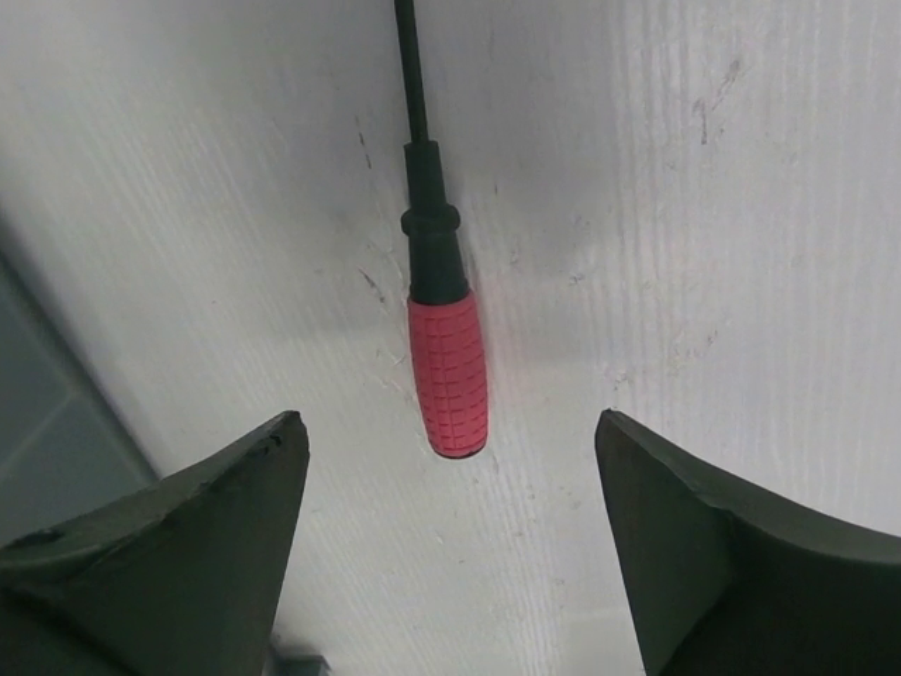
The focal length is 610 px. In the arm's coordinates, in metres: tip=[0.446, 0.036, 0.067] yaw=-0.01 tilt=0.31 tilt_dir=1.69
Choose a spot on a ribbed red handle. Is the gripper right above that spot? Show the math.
Ribbed red handle: at (442, 324)
Going straight down, the gripper lands at: (458, 353)
Error right in the picture: about -0.005 m
Error up in the picture: about 0.009 m
Picture right, in the arm's axes = (cos(yaw), sin(yaw)) = (cos(-0.01), sin(-0.01)) = (1.000, -0.010)
Picture up, in the arm's axes = (-sin(yaw), cos(yaw)) = (0.010, 1.000)
Move = error right * picture right + error up * picture up = -0.005 * (1.000, -0.010) + 0.009 * (0.010, 1.000) = (-0.005, 0.009) m
Goal = tip + move = (0.446, 0.036) + (-0.005, 0.009) = (0.441, 0.045) m
Length of the move = sqrt((-0.005)^2 + 0.009^2) = 0.010 m
Lined up (within 0.02 m)? 0.010 < 0.02, so yes
